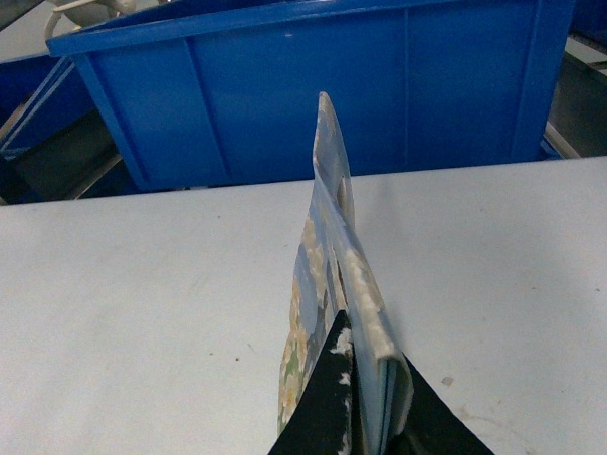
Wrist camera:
* **depth at point (341, 413):** 7 cm
* **distance from point (196, 152) to the pale table at (137, 306):** 20 cm
* **the pale table at (137, 306) or point (369, 370) farther away:** The pale table at (137, 306)
* **point (196, 152) or point (380, 100) in front:** Point (380, 100)
* **3D dist point (380, 100) to point (341, 413):** 34 cm
* **line length point (602, 317) to point (135, 304):** 30 cm
